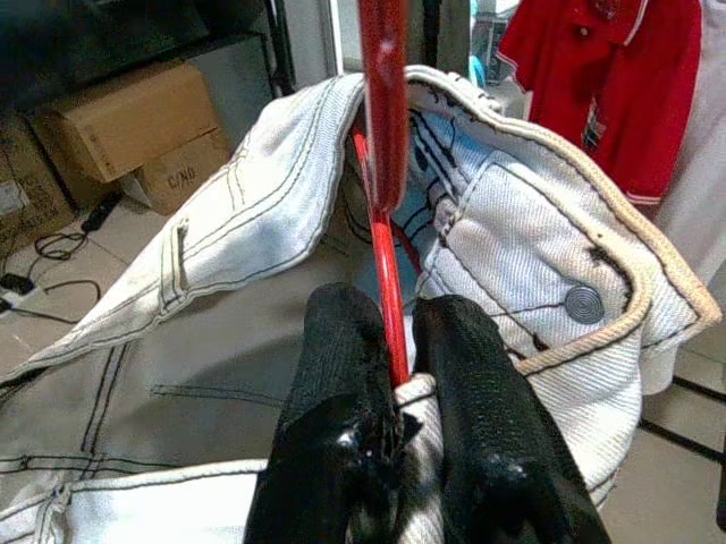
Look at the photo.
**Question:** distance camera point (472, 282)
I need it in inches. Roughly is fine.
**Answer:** I'd estimate 5 in.

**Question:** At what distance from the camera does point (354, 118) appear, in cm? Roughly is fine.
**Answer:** Roughly 13 cm from the viewpoint.

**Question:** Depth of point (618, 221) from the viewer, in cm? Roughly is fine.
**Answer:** Looks like 10 cm.

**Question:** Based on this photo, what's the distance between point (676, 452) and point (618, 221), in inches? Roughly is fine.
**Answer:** That's roughly 39 in.

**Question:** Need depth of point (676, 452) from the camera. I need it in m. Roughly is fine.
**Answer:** 0.85 m from the camera.

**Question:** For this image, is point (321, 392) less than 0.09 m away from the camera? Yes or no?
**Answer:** yes

